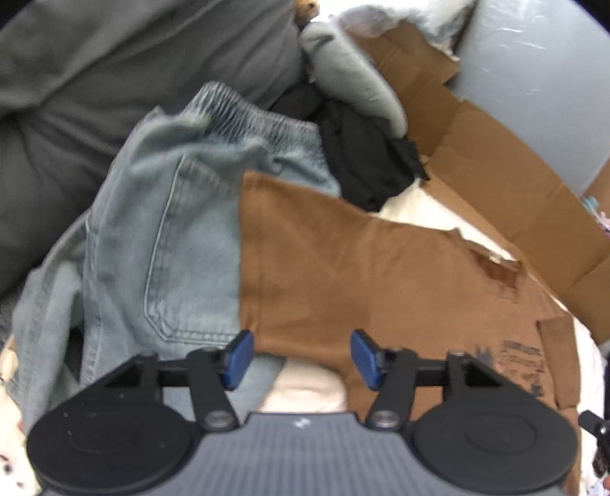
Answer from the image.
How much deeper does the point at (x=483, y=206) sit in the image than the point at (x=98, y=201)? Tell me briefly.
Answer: About 40.6 cm further away.
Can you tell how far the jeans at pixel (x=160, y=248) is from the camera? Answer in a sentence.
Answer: I'd estimate 21.2 cm.
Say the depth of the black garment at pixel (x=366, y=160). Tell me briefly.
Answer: Looks like 38.7 cm.
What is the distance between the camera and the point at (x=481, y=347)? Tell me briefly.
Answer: Roughly 33.9 cm from the viewpoint.
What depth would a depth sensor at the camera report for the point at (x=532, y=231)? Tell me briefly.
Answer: About 51.8 cm from the camera.
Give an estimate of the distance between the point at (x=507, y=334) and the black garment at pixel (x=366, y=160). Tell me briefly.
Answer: About 35.2 cm, straight-line.
